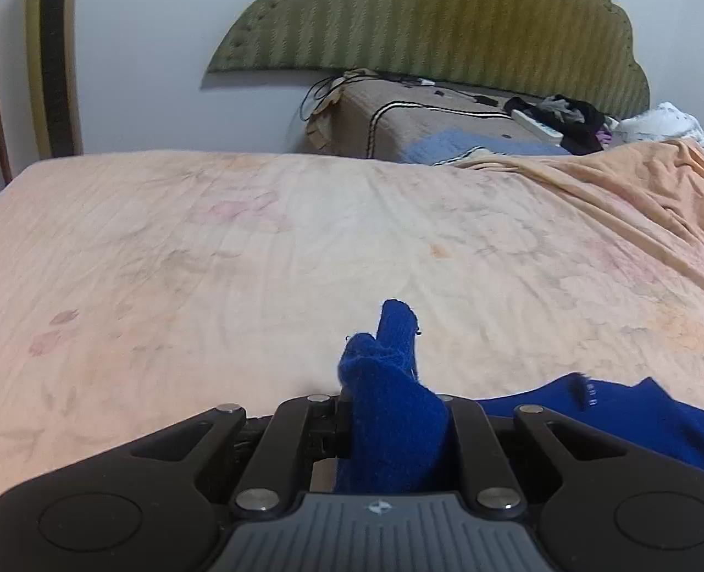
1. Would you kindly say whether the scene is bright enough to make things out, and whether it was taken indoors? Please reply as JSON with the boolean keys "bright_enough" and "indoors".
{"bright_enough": true, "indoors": true}
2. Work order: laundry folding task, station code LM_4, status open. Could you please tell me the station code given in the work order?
The station code is LM_4.
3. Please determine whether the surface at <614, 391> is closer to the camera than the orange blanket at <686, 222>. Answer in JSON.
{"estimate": true}
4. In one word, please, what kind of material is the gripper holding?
Fabric
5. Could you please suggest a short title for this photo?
Gripper at work in a bedroom
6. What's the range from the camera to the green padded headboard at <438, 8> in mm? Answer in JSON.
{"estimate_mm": 1092}
